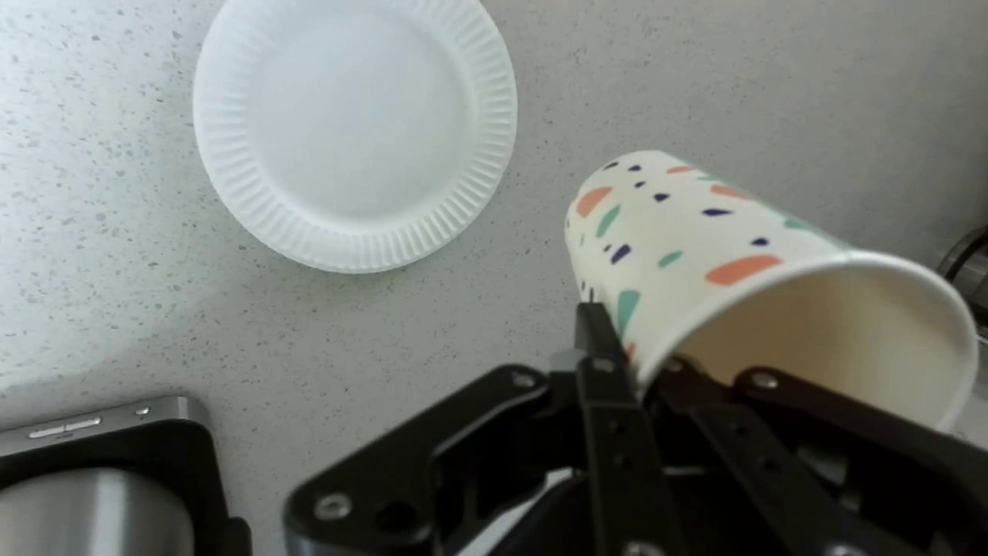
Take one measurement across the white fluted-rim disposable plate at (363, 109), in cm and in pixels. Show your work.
Physical span ≈ 22.8 cm
Edge pixels: (195, 137), (515, 137)
Apparent span = 515 − 195 = 320 px
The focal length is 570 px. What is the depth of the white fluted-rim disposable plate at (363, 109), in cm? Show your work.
Depth = focal length × physical span ÷ apparent span = 570 × 22.8 ÷ 320 = 40.6 cm
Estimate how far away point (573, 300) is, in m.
0.595
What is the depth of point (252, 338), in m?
0.443
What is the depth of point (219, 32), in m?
0.337
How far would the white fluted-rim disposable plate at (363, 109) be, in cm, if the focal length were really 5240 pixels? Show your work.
Depth = focal length × physical span ÷ apparent span = 5240 × 22.8 ÷ 320 = 373.4 cm
